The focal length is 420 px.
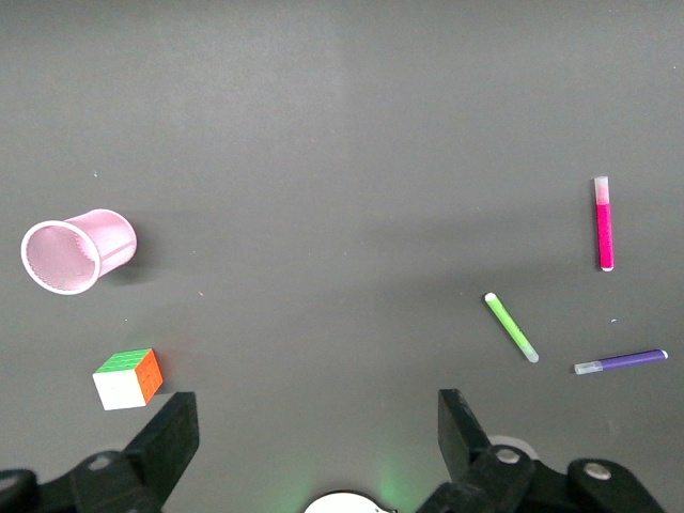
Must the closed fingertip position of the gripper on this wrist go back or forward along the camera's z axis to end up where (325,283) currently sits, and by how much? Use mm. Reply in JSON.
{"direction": "forward", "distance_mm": 425}

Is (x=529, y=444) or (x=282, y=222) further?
(x=529, y=444)

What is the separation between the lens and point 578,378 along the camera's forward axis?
2.076 ft

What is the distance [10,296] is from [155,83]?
0.381 metres

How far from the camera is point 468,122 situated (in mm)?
523

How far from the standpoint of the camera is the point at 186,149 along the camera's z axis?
1.755 ft

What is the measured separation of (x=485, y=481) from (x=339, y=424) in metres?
0.606

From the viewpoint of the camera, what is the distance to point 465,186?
0.547 metres

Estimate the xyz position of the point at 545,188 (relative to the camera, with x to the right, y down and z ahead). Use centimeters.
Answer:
(26.6, -9.6, 54.8)

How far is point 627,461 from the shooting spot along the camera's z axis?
67.7 cm

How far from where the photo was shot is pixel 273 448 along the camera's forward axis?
2.216 ft

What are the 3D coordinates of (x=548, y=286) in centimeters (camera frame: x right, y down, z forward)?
(29.1, 3.7, 58.9)

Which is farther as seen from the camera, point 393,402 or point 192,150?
point 393,402

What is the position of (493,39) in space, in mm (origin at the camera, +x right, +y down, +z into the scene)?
(178, -267, 494)

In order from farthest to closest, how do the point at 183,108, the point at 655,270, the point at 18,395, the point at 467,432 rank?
the point at 18,395
the point at 655,270
the point at 183,108
the point at 467,432

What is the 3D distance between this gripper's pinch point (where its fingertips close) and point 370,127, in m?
0.431

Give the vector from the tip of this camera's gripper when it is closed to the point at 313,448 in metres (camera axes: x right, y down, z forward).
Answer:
(-0.041, 0.244, 0.511)

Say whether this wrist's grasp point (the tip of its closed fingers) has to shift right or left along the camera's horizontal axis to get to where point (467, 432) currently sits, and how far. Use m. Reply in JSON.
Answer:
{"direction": "right", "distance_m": 0.045}

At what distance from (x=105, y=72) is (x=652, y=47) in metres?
0.668

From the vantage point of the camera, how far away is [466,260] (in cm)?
57.8

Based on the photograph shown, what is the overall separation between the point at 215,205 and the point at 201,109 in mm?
123

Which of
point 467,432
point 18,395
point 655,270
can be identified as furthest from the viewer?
point 18,395

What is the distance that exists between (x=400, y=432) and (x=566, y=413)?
26.6 cm

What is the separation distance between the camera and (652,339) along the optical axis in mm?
612

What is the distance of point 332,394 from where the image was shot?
644 mm

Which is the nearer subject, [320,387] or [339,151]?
[339,151]

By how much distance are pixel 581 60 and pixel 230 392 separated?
665 millimetres
